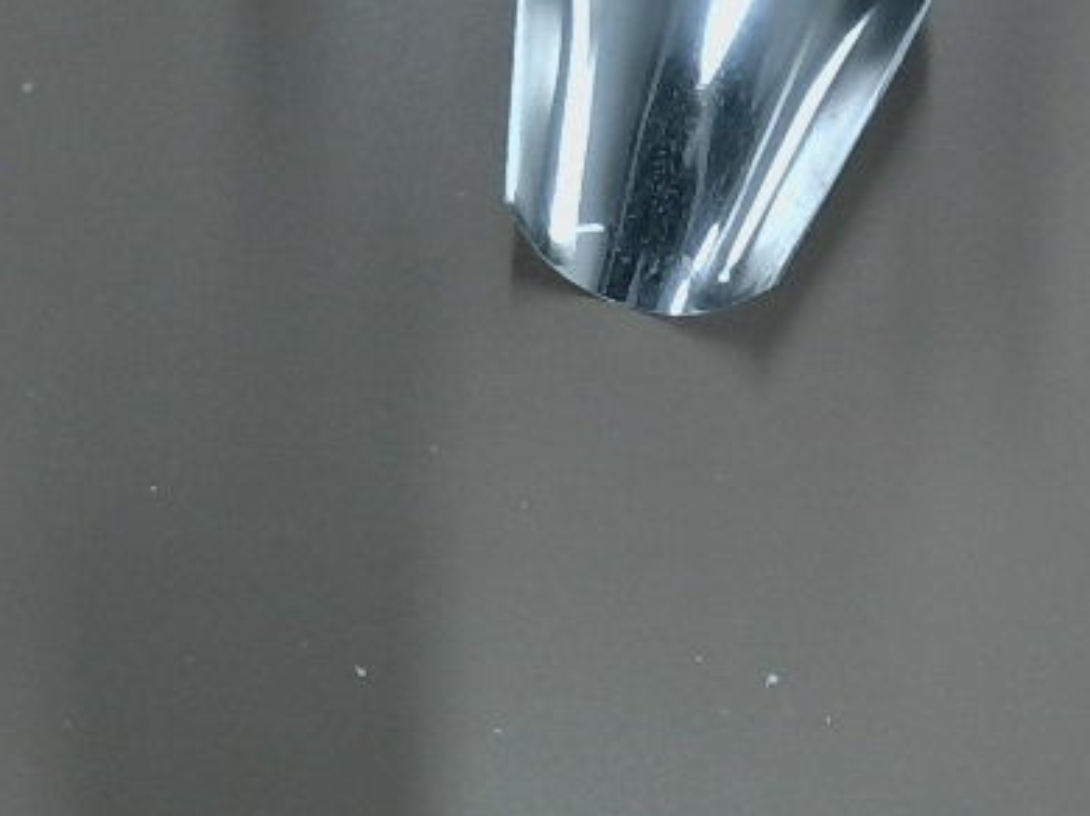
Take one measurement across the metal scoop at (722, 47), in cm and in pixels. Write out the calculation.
Actual size ≈ 8.9 cm
Edge pixels: (518, 34), (900, 60)
Apparent size = √((900 − 518)² + (60 − 34)²) = 383 px
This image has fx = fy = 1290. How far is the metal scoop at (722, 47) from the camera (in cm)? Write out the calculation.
Depth = focal length × actual size / apparent size = 1290 × 8.9 / 383 = 30.0 cm
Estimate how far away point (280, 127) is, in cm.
32.3
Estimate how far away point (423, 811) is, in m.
0.325
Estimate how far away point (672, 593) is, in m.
0.328
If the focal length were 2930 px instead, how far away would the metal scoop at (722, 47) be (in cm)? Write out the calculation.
Depth = focal length × actual size / apparent size = 2930 × 8.9 / 383 = 68.1 cm
